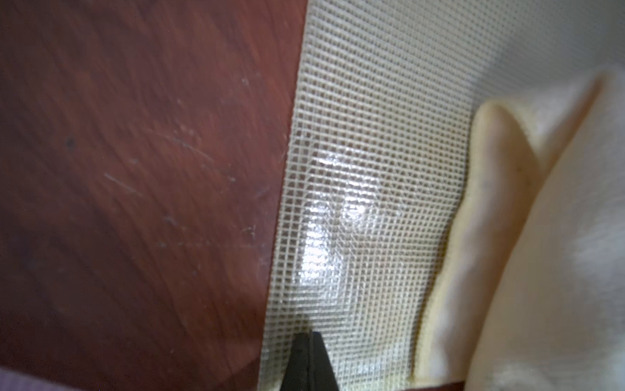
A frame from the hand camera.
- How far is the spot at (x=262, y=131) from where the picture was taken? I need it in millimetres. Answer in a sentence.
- The spot at (x=262, y=131) lies at roughly 79 mm from the camera.
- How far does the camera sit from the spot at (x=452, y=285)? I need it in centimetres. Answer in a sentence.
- The camera is separated from the spot at (x=452, y=285) by 12 cm.
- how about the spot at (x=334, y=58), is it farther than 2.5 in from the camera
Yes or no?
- yes
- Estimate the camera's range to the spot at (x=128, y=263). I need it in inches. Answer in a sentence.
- Seen from the camera, the spot at (x=128, y=263) lies at a depth of 3 in.
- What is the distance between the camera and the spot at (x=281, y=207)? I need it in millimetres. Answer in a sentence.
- From where the picture was taken, the spot at (x=281, y=207) is about 85 mm away.
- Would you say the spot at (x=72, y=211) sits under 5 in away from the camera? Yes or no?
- yes
